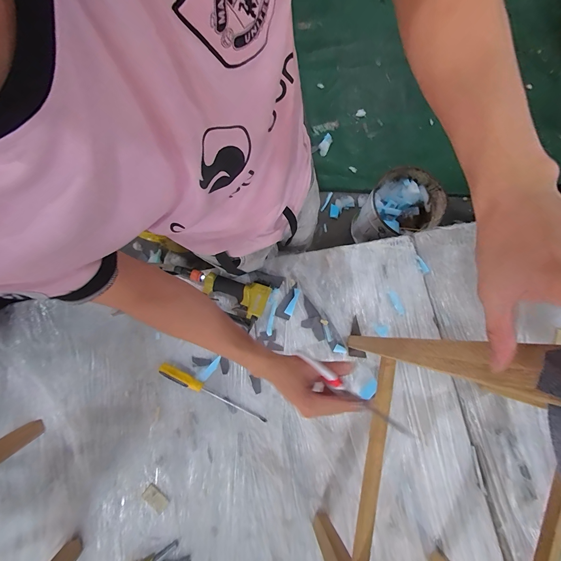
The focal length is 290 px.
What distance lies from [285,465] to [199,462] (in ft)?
0.68

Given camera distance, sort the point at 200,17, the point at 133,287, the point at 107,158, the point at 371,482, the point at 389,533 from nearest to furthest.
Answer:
the point at 200,17, the point at 107,158, the point at 133,287, the point at 371,482, the point at 389,533

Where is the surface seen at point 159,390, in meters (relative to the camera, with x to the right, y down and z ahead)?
(-0.299, 0.272, 0.715)

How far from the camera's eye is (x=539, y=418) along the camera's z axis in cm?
72.2

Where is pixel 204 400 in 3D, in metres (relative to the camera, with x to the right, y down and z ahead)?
(-0.189, 0.297, 0.714)

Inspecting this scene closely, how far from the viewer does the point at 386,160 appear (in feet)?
4.76

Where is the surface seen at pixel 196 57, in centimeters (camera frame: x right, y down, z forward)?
(-5.4, -14.3, 18.5)

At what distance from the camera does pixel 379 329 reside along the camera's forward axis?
753 mm

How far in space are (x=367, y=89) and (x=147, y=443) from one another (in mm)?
1872

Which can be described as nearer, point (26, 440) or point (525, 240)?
point (525, 240)

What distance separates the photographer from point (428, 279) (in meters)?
0.80

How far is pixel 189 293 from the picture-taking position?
1.465 ft

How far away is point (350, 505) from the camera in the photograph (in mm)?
680

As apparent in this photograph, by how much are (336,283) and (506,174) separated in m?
0.57

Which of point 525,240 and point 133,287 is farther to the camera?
point 133,287

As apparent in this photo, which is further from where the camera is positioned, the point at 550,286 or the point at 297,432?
the point at 297,432

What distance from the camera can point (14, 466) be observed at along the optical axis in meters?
0.68

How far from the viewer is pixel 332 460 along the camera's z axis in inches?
27.33

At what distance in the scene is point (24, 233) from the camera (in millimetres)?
203

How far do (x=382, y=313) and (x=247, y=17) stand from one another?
0.70 metres

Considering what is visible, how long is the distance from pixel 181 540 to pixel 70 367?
19.10 inches

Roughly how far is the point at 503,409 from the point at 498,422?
0.114 feet

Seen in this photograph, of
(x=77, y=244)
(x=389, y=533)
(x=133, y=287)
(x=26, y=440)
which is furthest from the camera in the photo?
(x=389, y=533)
